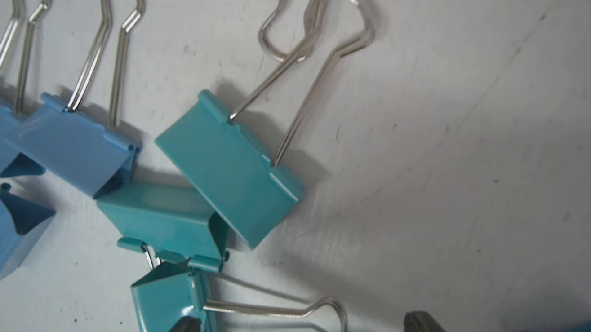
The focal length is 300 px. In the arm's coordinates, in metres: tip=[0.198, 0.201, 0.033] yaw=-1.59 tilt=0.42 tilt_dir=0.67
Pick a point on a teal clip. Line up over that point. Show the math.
Teal clip: pixel (173, 293)
Going straight down, the gripper lands at: (303, 286)
Offset right in the image ≈ -0.047 m
Offset up in the image ≈ -0.003 m
Image right, in the arm's axes = (cos(yaw), sin(yaw)) = (cos(-1.59), sin(-1.59)) = (-0.019, -1.000)
Image up, in the arm's axes = (-sin(yaw), cos(yaw)) = (1.000, -0.019)
Move = offset right × image right + offset up × image up = -0.047 × (-0.019, -1.000) + (-0.003) × (1.000, -0.019) = (-0.002, 0.047) m
Target = tip + move = (0.198, 0.201) + (-0.002, 0.047) = (0.196, 0.248) m
Length of the move = √((-0.002)² + 0.047²) = 0.047 m
Lined up to begin with (within 0.02 m)? 0.047 ≥ 0.02, so no
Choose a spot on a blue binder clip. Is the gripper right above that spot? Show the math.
Blue binder clip: pixel (77, 147)
Going straight down, the gripper lands at: (303, 286)
Offset right in the image ≈ -0.091 m
Offset up in the image ≈ 0.047 m
Image right, in the arm's axes = (cos(yaw), sin(yaw)) = (cos(-1.59), sin(-1.59)) = (-0.019, -1.000)
Image up, in the arm's axes = (-sin(yaw), cos(yaw)) = (1.000, -0.019)
Move = offset right × image right + offset up × image up = -0.091 × (-0.019, -1.000) + 0.047 × (1.000, -0.019) = (0.049, 0.090) m
Target = tip + move = (0.198, 0.201) + (0.049, 0.090) = (0.247, 0.291) m
Length of the move = √(0.049² + 0.090²) = 0.102 m
Lined up (within 0.02 m)? 0.102 ≥ 0.02, so no
